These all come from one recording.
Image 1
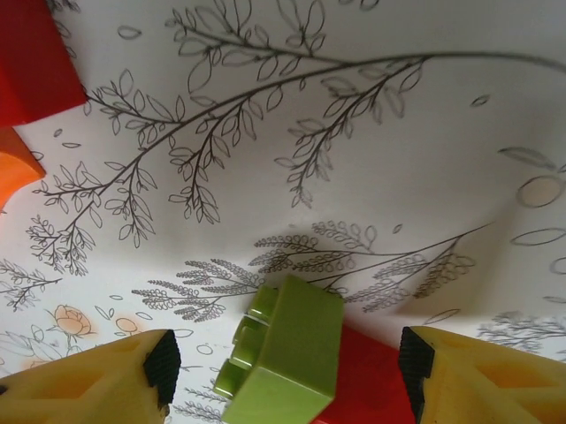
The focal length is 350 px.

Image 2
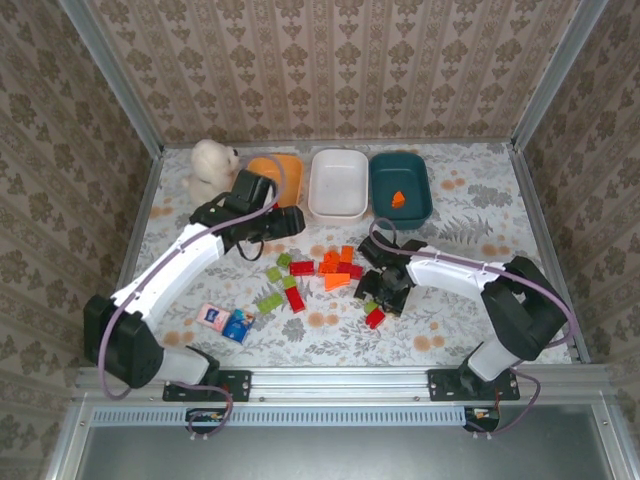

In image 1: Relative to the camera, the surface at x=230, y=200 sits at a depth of 9 centimetres.
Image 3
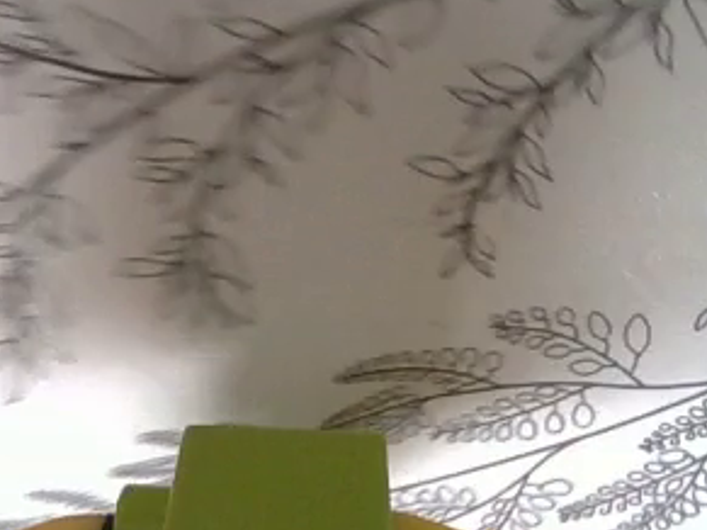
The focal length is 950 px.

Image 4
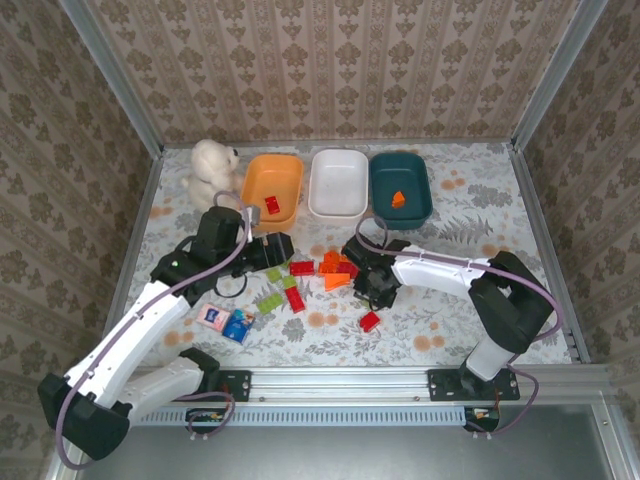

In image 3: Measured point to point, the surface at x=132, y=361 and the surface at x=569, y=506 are 5 centimetres apart.
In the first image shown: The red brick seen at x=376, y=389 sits 10 centimetres from the camera.
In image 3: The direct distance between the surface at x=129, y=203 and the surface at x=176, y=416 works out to 3 centimetres.
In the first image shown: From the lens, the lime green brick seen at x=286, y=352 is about 8 centimetres away.
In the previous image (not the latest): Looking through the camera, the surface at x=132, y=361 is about 11 centimetres away.
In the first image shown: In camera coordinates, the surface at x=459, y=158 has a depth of 8 centimetres.
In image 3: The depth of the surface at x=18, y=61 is 9 centimetres.
